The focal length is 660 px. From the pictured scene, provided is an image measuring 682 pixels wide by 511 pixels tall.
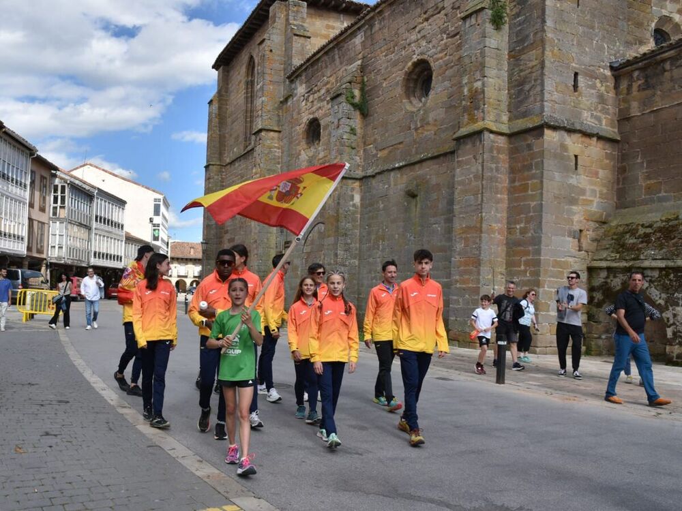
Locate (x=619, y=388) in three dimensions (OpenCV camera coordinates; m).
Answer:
(4.17, 1.99, 9.85)

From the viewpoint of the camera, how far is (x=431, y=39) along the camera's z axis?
60.7 feet

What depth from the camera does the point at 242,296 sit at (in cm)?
520

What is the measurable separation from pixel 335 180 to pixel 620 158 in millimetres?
11921

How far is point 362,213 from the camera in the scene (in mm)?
21672

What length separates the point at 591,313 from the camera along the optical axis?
49.3ft

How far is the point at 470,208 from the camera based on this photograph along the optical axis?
51.7 ft

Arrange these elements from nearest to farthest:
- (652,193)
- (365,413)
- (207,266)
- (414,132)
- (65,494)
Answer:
(65,494)
(365,413)
(652,193)
(414,132)
(207,266)

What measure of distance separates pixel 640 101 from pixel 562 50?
7.26 feet

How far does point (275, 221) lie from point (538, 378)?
247 inches

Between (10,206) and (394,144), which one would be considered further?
(10,206)

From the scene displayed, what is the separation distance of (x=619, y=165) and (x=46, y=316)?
21121 millimetres

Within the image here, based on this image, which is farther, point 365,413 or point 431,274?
point 431,274

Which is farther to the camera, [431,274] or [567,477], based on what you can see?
[431,274]

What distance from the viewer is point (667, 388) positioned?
9859mm

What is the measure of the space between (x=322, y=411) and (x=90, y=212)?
204ft

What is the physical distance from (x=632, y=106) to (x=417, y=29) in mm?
6670

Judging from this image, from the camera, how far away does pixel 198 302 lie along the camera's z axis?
20.8 feet

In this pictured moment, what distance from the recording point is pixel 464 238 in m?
15.8

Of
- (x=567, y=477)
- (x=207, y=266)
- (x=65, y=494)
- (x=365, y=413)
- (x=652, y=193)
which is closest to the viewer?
(x=65, y=494)

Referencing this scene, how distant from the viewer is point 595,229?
15.5m

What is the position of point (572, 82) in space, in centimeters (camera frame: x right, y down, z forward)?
(534, -398, 1517)

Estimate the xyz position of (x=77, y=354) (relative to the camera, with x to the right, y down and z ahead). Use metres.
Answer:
(-4.90, 1.85, 12.25)
